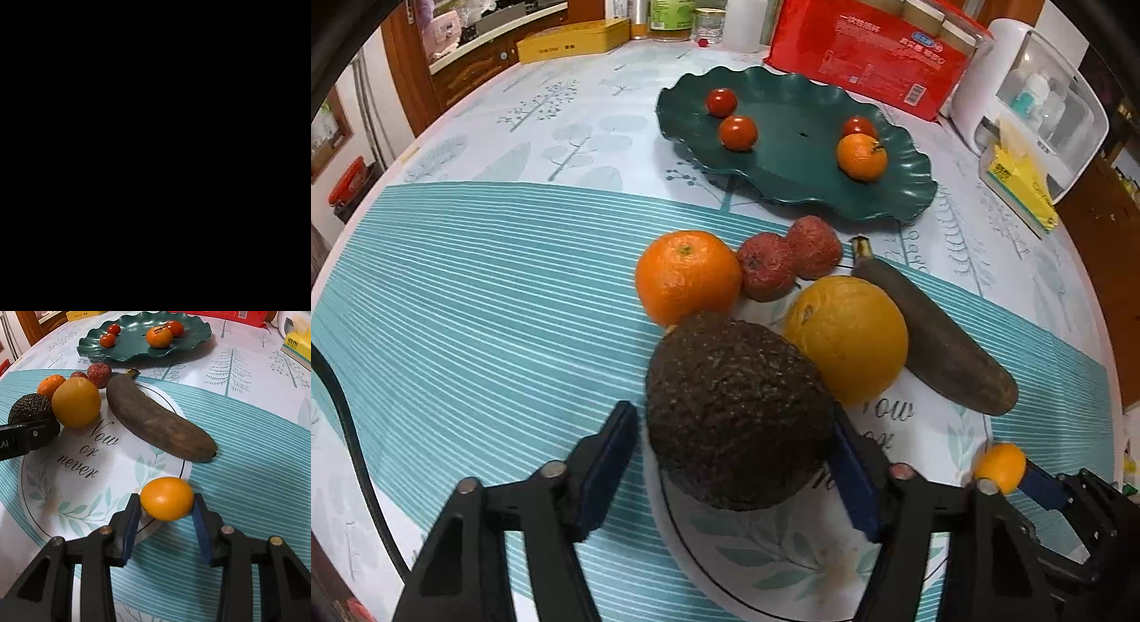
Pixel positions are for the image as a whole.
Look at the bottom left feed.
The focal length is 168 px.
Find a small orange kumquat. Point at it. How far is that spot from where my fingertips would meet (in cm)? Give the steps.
Where the fingertips would meet: at (167, 500), depth ≈ 12.9 cm
Small orange kumquat: at (167, 499), depth ≈ 10.3 cm
Forward = object depth − fingertip depth = 10.3 − 12.9 = -2.6 cm
Right of the fingertips ≈ 0.0 cm
Down from the fingertips ≈ -0.9 cm
Straight-line distance = √(forward² + right² + down²) = √((-2.6)² + 0.0² + (-0.9)²) = 2.8 cm
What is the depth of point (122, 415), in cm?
14.2
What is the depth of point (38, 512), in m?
0.12
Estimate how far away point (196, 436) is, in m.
0.13
